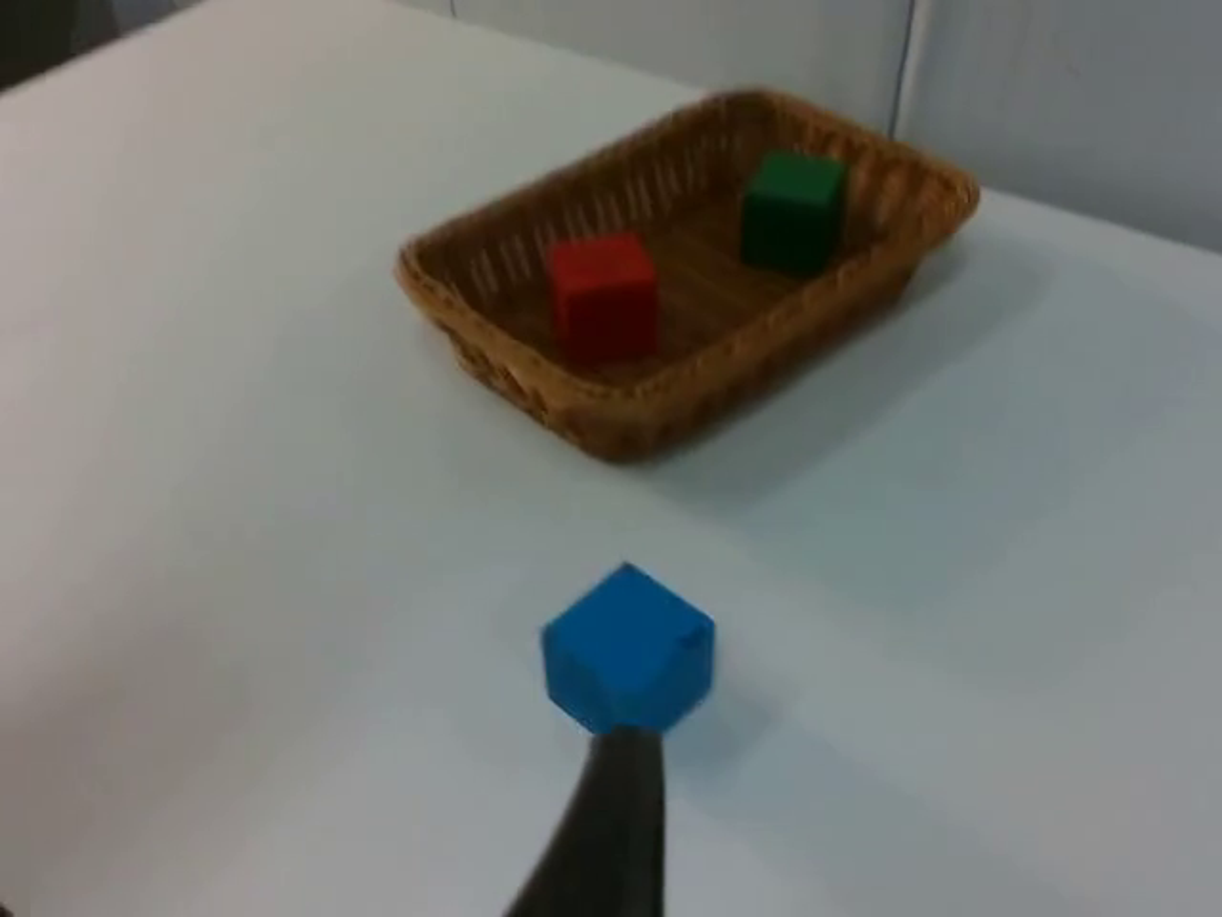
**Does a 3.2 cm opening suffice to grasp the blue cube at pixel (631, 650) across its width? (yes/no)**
No

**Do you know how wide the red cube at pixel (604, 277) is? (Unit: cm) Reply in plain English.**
5.3 cm wide.

